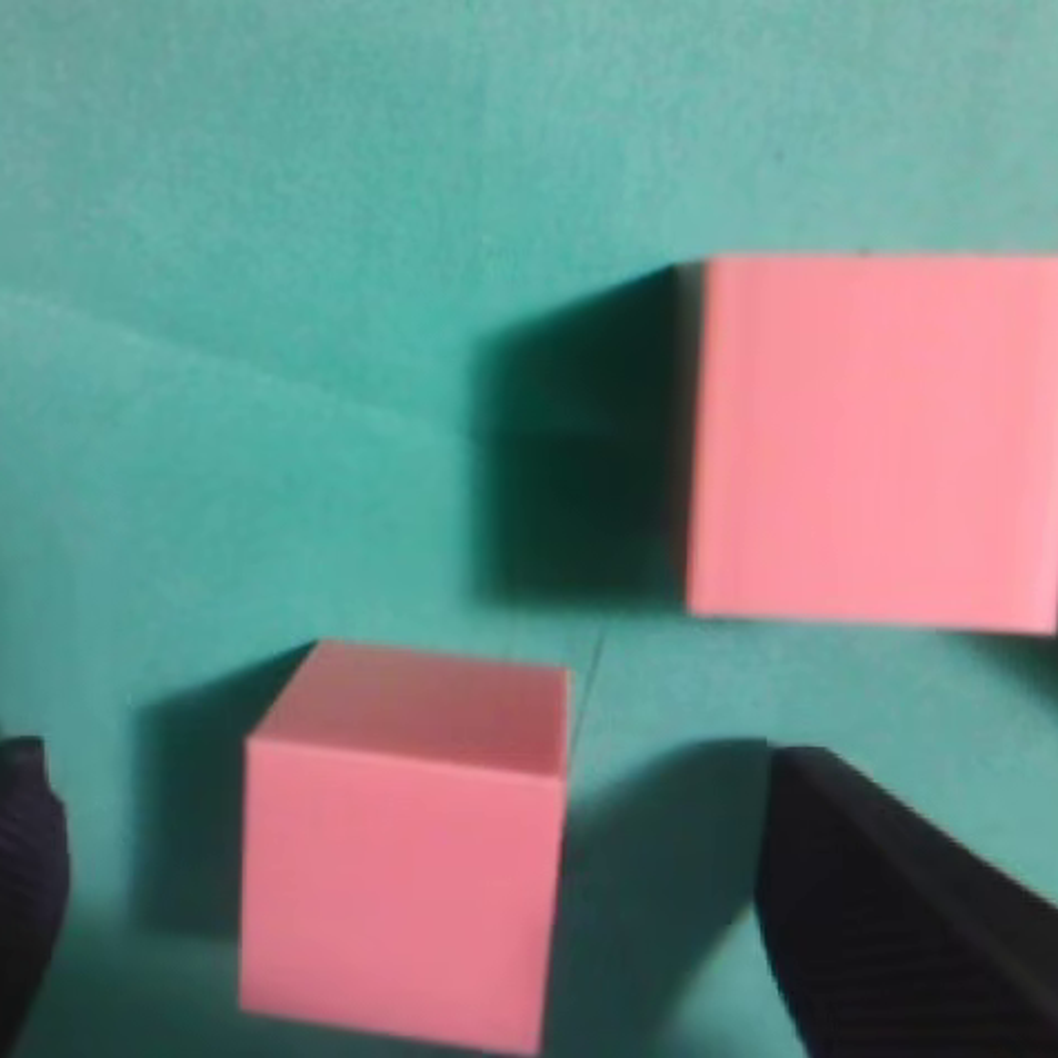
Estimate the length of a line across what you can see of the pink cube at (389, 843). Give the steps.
Physical size ≈ 3.0 cm
Endpoints: (245, 828), (557, 862)
Size in pixels = √((557 − 245)² + (862 − 828)²) = 314 px
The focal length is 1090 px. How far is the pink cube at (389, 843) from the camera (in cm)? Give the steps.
Distance from the camera = focal length × physical size / size in pixels = 1090 × 3.0 / 314 = 10.4 cm
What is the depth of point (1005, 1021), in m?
0.07
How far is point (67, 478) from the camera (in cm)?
13.6
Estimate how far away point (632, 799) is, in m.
0.13
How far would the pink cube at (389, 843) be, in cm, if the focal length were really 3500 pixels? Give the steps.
Distance from the camera = focal length × physical size / size in pixels = 3500 × 3.0 / 314 = 33.4 cm
